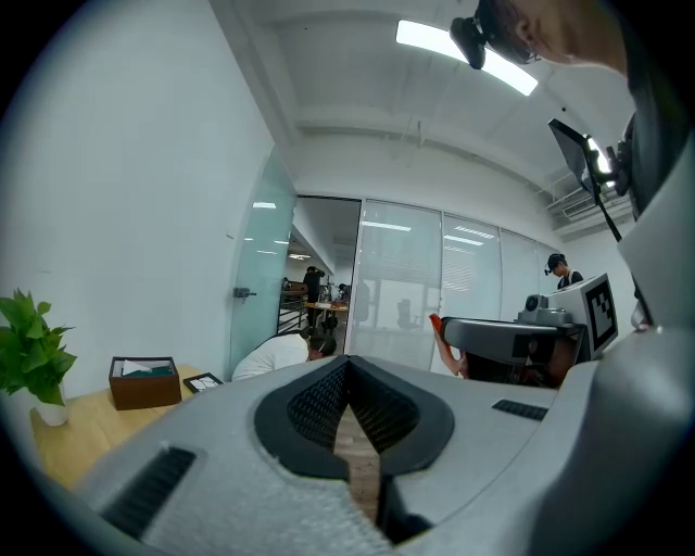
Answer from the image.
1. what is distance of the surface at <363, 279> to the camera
192.5 cm
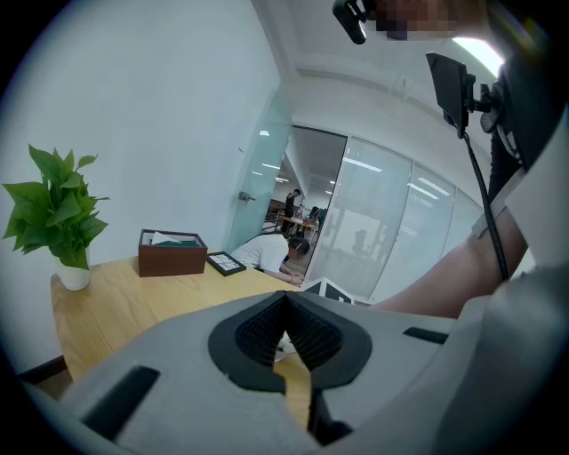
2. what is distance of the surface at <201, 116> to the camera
59.5 cm
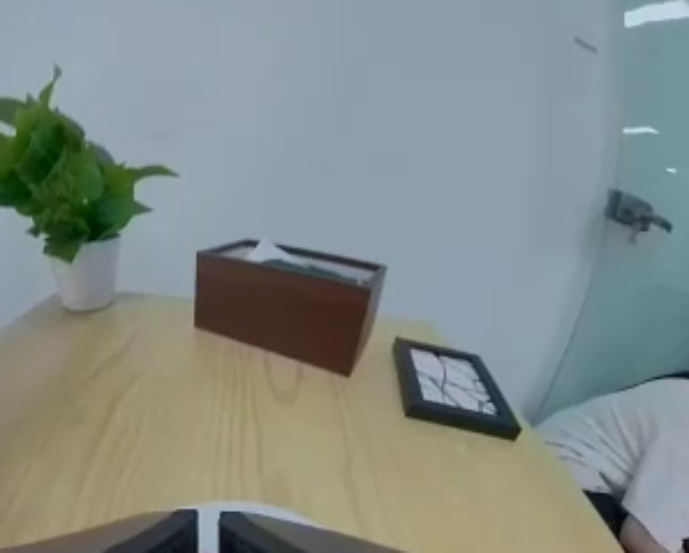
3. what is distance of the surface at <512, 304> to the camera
99.9 cm
